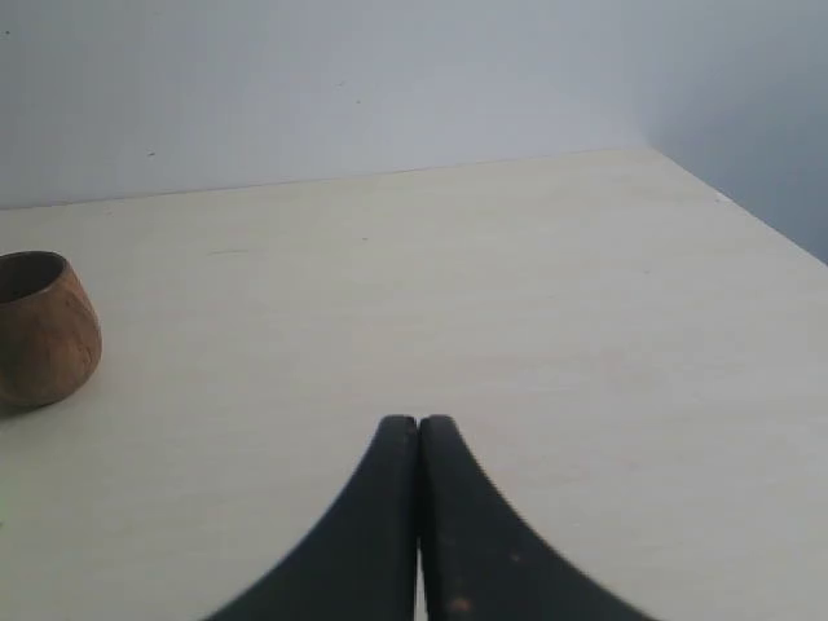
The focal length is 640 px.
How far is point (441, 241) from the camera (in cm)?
54.6
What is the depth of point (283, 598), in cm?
6.3
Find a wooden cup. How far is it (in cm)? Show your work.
Position in the image: (44, 330)
Edge pixels: (51, 251), (51, 404)
Size in the image = 404 - 251 = 153 px
True size ≈ 9.2 cm
Distance from the camera = focal length × true size / size in the image = 640 × 9.2 / 153 = 38.5 cm
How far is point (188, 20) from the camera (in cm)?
57.8
